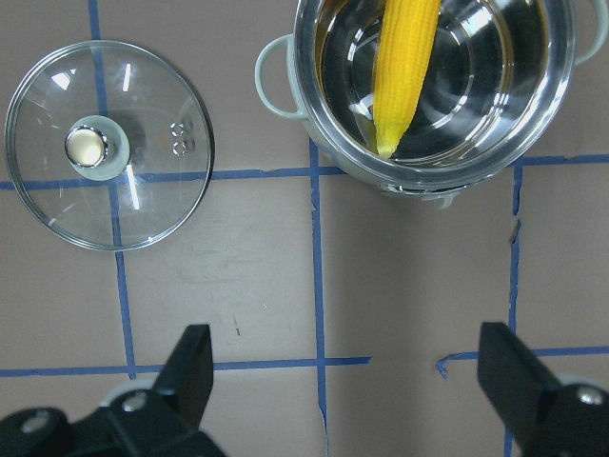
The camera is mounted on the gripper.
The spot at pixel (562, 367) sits 57 centimetres from the camera.
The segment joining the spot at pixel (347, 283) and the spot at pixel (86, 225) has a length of 32 centimetres.
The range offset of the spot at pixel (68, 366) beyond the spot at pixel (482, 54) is 11 centimetres.
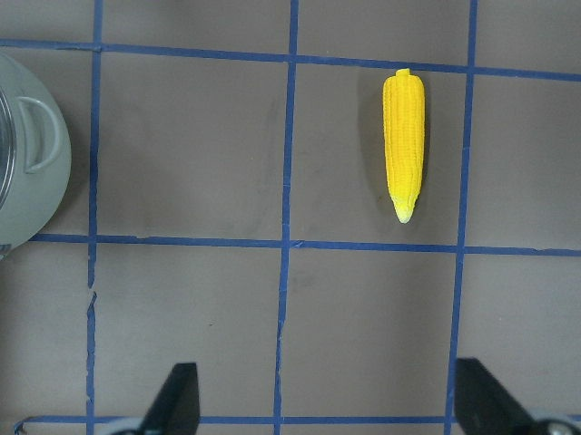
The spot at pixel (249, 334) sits 56 centimetres from the camera.
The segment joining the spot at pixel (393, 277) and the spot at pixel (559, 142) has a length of 29 centimetres.
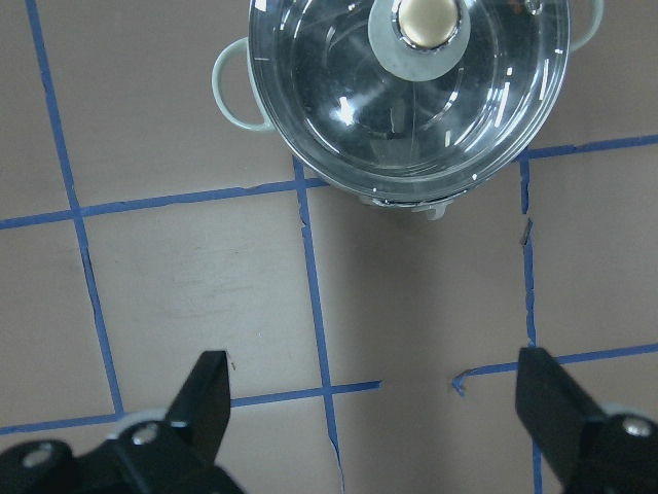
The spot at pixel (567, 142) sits 51 centimetres from the camera.
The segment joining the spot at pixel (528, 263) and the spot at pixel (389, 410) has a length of 23 centimetres.
